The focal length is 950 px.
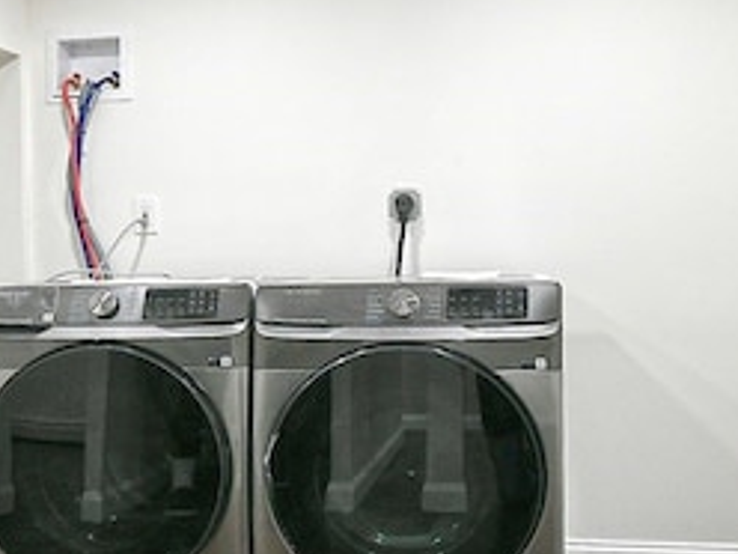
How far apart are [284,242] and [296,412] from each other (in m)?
0.96

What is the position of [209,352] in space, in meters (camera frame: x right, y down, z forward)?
(-0.37, 0.17, 2.20)

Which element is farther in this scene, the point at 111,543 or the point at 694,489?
the point at 694,489

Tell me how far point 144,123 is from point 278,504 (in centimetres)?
146

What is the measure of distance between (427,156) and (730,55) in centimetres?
93

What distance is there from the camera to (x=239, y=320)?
221 cm

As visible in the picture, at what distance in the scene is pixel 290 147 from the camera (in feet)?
9.90

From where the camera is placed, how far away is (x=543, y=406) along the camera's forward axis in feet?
6.82

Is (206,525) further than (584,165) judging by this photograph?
No

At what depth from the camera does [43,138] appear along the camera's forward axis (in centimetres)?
314

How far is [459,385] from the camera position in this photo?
83.1 inches

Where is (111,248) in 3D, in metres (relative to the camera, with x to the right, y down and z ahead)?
(-0.85, -0.09, 3.12)

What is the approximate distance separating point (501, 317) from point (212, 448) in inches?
28.6

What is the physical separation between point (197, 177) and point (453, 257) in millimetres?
864

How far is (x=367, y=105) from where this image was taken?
2.97 m

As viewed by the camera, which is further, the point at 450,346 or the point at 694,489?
the point at 694,489

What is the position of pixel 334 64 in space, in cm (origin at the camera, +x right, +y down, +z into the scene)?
(-11, -67, 299)

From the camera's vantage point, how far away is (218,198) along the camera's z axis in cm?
306

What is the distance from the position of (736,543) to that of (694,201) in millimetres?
1010

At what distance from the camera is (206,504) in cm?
221

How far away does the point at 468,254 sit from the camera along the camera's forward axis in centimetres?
292
